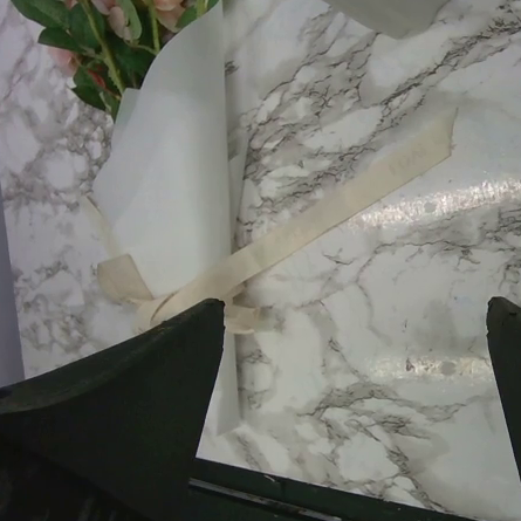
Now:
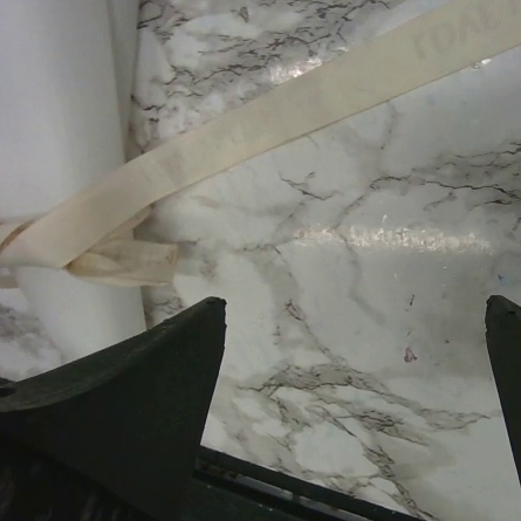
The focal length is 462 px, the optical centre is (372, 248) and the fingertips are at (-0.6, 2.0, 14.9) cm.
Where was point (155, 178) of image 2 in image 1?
[248, 263]
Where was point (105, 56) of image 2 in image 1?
[225, 194]
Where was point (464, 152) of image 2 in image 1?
[423, 223]
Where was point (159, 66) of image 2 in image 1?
[254, 198]
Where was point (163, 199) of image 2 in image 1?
[252, 278]
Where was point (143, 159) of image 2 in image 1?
[242, 252]
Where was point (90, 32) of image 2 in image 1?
[219, 182]
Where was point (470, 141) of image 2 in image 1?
[425, 216]
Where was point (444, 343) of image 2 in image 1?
[429, 351]
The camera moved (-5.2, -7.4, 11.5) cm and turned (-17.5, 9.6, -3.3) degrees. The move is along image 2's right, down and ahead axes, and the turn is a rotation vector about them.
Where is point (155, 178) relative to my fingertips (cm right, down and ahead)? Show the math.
Same point in image 1: (248, 263)
Lens distortion: small
With the camera's turn undone = (248, 263) rotated by (17.5, -9.6, 3.3) degrees = (156, 104)
Shift in y = 104 - 178 = -74 px
Pixels from centre = 104 - 248 = -144 px
Depth = (focal length * move down - pixels from centre * move ahead) / shift = (462 * (-7.4) - (-144) * 11.5) / (-74) = (-3418.8 - (-1656)) / (-74) = -1762.8 / (-74) = 23.8 cm
Right of the camera = (x - centre x) * depth / focal length = (155 - 372) * 23.8 / 462 = -11.2 cm
Down from the camera = (y - centre y) * depth / focal length = (178 - 248) * 23.8 / 462 = -3.6 cm
Offset = (right, down, depth) - fingertips = (-11.2, -3.6, 23.8) - (-0.6, 2.0, 14.9) = (-10.6, -5.6, 8.9) cm
Is that point where the fingertips would close? no
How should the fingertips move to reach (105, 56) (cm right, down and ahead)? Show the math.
Same point in image 1: (225, 194)
Lens distortion: small, but the point shifts too little to triangulate reliably
Depth by eye: about 22.5 cm
Right of the camera: about -13.2 cm
Down from the camera: about -9.5 cm
Offset = (right, down, depth) - fingertips = (-13.2, -9.5, 22.5) - (-0.6, 2.0, 14.9) = (-12.6, -11.5, 7.6) cm
Is that point where the fingertips would close? no
